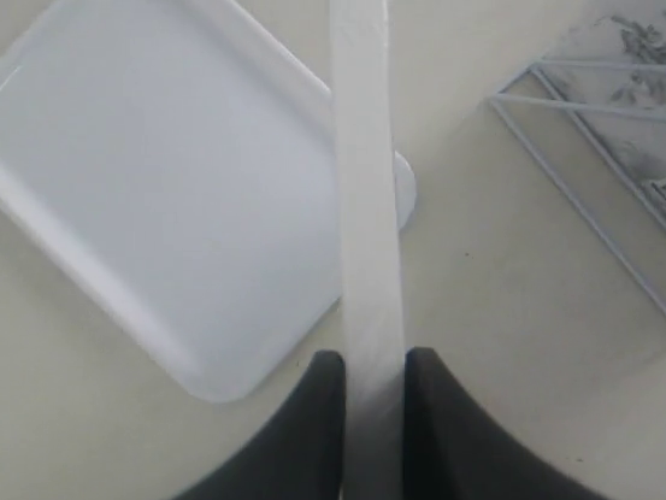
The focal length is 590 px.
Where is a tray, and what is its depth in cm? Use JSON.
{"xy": [159, 181], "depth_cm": 39.0}
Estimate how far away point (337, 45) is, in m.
0.115
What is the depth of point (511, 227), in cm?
37.7
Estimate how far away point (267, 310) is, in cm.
38.0
